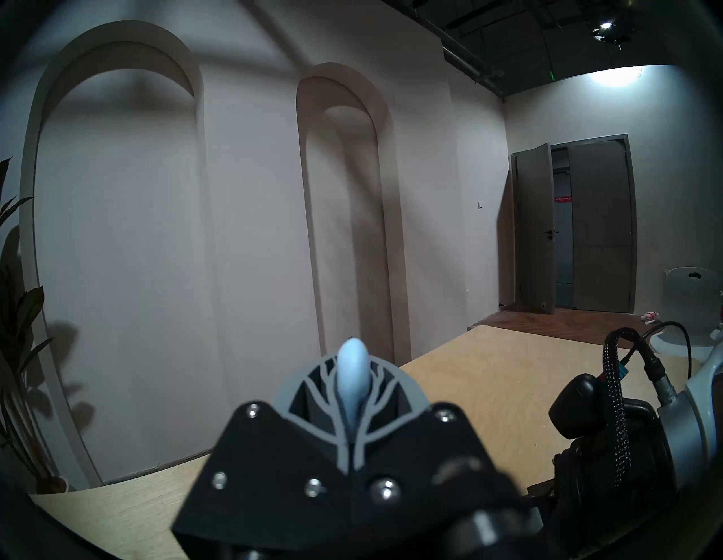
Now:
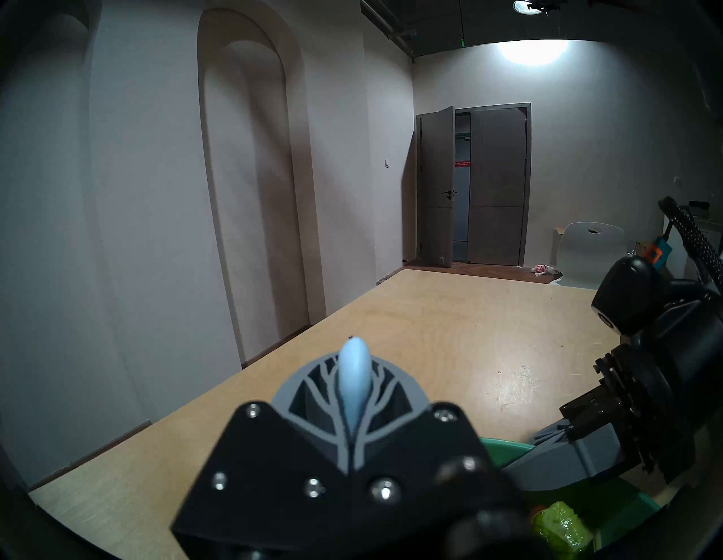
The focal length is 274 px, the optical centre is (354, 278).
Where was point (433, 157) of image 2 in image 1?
[530, 195]
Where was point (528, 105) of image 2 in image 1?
[625, 137]
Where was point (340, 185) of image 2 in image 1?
[429, 231]
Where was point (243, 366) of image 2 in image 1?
hidden
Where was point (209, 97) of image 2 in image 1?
[309, 158]
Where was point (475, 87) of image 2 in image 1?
[570, 121]
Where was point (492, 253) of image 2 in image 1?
[600, 298]
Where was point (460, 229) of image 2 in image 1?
[563, 271]
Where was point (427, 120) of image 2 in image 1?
[522, 159]
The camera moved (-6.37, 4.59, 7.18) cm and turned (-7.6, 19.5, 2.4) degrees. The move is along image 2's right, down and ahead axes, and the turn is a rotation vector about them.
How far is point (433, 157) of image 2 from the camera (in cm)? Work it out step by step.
Same point in image 1: (530, 195)
Lens distortion: too large to triangulate
Depth by eye ~ 388.5 cm
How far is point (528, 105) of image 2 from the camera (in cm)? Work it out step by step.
Same point in image 1: (625, 137)
Lens distortion: too large to triangulate
Depth by eye ~ 316.0 cm
